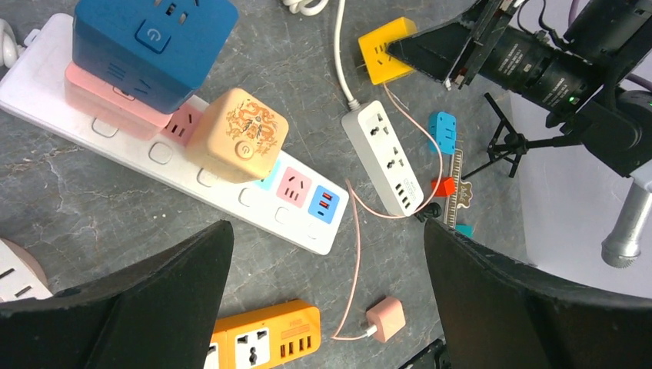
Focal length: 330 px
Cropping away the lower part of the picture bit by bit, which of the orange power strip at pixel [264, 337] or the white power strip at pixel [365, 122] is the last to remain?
the white power strip
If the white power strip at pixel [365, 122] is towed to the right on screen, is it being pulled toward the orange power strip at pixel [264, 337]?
no
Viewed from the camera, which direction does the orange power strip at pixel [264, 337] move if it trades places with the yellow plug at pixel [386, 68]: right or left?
right
